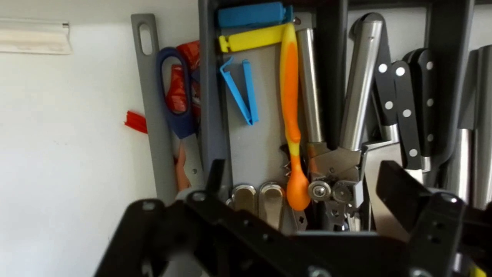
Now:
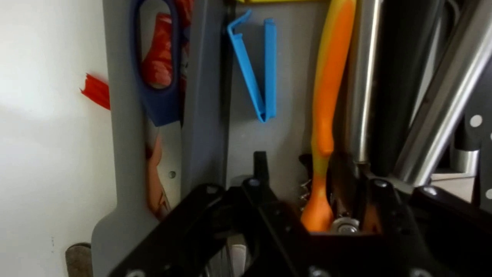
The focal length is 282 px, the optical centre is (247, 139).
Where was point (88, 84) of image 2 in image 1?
[129, 118]
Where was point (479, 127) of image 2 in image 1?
[392, 109]
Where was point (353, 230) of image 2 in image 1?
[322, 189]
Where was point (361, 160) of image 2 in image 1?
[320, 141]
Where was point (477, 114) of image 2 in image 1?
[389, 100]
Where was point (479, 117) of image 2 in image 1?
[391, 102]
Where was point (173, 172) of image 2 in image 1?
[194, 169]
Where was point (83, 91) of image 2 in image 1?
[125, 123]
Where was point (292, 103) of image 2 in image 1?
[269, 110]
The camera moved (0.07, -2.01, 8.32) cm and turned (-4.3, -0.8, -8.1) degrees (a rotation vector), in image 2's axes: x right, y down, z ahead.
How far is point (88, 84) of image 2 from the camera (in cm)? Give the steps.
Match in image 1: (129, 118)
Lens distortion: small
Without the rotation = (129, 118) rotated by (4.3, 0.8, 8.1) degrees = (138, 81)
Parallax in x = 138 - 88 = 50 px
Pixels from centre = 138 - 247 = -109 px
Depth = (focal length * move right - pixels from centre * move ahead) / parallax = (282 * 0.07 - (-109) * 8.32) / 50 = (19.74 - (-906.88)) / 50 = 926.62 / 50 = 18.5 cm
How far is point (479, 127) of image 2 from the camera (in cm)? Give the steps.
Match in image 1: (392, 109)
Lens distortion: small
Without the rotation = (392, 109) rotated by (4.3, 0.8, 8.1) degrees = (403, 109)
Parallax in x = 403 - 479 = -76 px
Pixels from centre = 403 - 247 = 156 px
Depth = (focal length * move right - pixels from centre * move ahead) / parallax = (282 * 0.07 - 156 * 8.32) / (-76) = (19.74 - 1297.92) / (-76) = -1278.18 / (-76) = 16.8 cm
